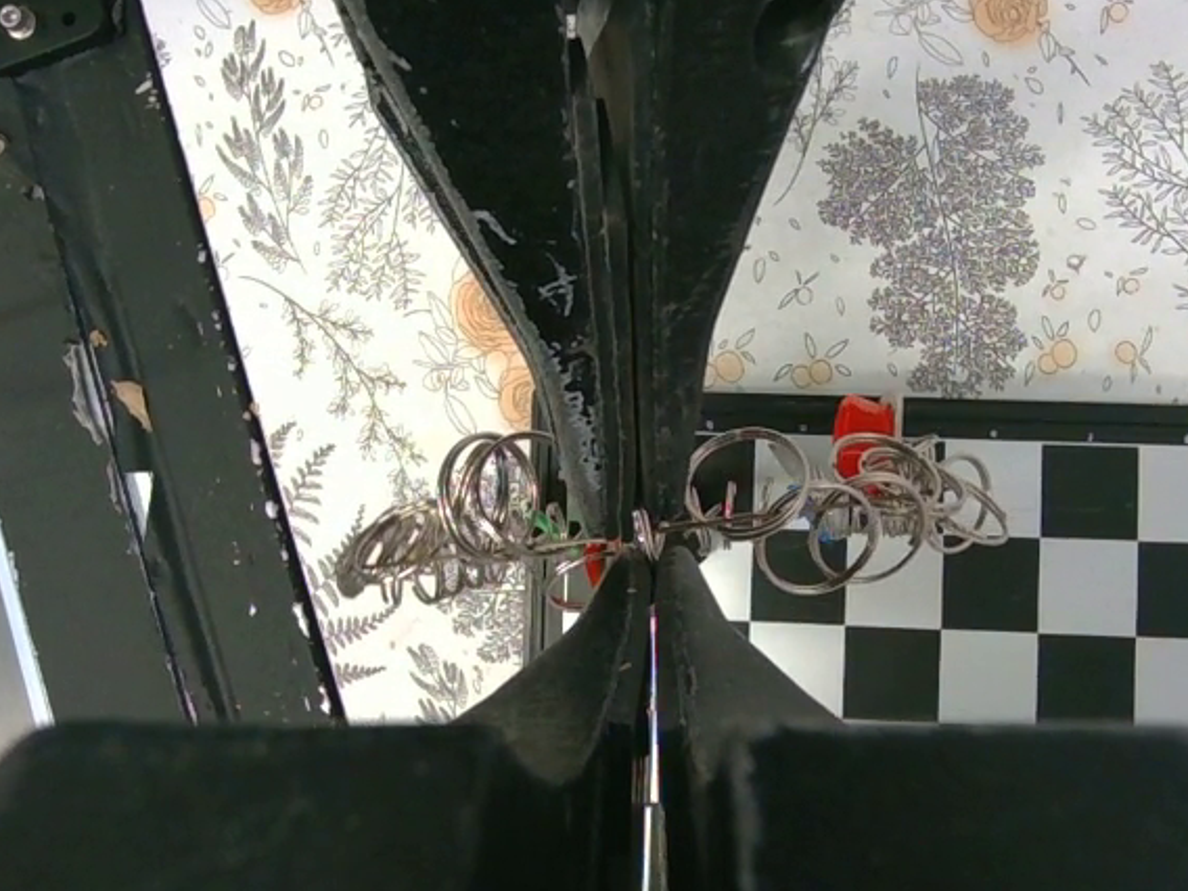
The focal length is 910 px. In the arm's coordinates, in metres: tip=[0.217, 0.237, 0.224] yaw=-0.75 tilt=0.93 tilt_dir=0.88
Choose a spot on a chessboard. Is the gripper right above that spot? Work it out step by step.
Chessboard: at (1170, 605)
Where the gripper would land: (705, 527)
Error right in the image ≈ 0.172 m
Error up in the image ≈ -0.029 m
Image right, in the arm's axes = (cos(yaw), sin(yaw)) = (cos(-0.75), sin(-0.75)) = (0.732, -0.682)
Image up, in the arm's axes = (-sin(yaw), cos(yaw)) = (0.682, 0.732)
Move = error right × image right + error up × image up = 0.172 × (0.732, -0.682) + (-0.029) × (0.682, 0.732) = (0.106, -0.139) m
Goal = tip + move = (0.217, 0.237) + (0.106, -0.139) = (0.323, 0.098) m
Distance to move = √(0.106² + (-0.139)²) = 0.175 m
Lined up (within 0.02 m)? 0.175 ≥ 0.02, so no
